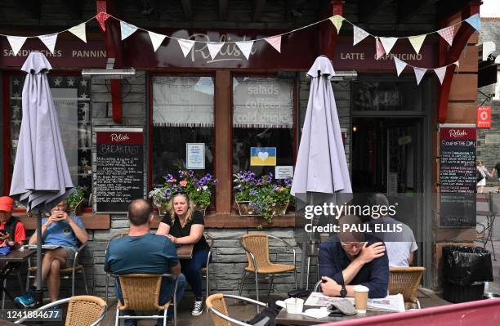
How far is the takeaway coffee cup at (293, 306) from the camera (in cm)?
323.2
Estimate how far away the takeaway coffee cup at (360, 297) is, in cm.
322.1
